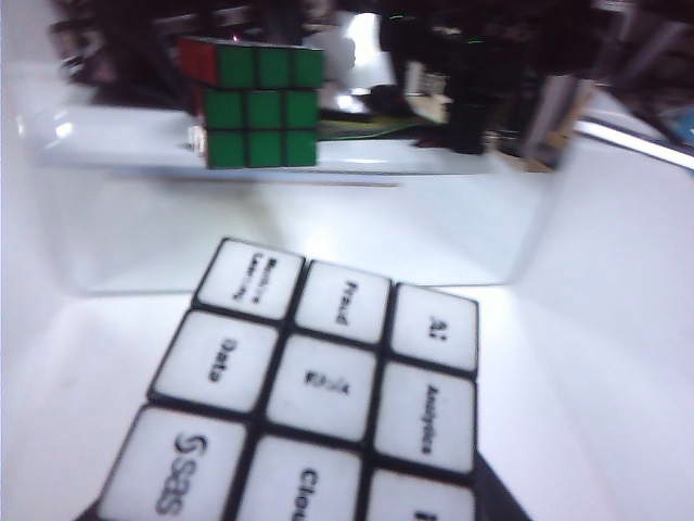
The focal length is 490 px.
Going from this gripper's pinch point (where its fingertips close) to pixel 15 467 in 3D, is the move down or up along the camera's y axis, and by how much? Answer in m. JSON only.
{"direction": "down", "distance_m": 0.022}

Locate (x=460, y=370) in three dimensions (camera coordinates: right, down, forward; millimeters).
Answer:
(19, 20, 90)

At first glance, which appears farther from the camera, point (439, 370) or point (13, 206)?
point (13, 206)

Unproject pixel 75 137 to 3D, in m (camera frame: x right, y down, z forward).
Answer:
(-0.147, -0.065, 0.260)

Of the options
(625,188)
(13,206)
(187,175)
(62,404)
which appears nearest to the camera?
(62,404)

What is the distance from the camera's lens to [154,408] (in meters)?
0.073

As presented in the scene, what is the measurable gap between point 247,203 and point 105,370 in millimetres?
109

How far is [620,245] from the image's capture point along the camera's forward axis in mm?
298

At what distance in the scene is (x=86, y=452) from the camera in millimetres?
151

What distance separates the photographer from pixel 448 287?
0.788ft

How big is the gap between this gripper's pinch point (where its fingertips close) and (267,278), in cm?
3.6

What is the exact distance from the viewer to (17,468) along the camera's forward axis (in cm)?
14.4

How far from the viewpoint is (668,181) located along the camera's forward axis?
37.6 cm

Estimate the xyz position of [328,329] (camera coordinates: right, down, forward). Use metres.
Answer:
(-0.005, 0.012, 0.091)

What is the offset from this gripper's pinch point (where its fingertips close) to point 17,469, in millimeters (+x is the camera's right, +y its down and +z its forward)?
(-90, 23, 48)

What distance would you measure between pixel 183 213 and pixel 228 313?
163mm

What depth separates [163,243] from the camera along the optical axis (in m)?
0.220

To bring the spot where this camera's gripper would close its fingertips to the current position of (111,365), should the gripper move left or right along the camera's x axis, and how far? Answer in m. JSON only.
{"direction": "left", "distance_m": 0.077}

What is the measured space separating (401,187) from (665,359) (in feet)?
0.528

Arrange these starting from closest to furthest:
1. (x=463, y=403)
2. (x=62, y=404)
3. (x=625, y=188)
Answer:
(x=463, y=403) → (x=62, y=404) → (x=625, y=188)

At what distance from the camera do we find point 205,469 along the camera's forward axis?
6.9 cm

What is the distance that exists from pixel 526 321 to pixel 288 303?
0.170 m

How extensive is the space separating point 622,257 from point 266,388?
0.272 metres

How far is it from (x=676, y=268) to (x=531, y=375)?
0.486 ft

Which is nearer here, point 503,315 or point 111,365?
point 111,365

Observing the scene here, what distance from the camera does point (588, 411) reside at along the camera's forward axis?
204 millimetres
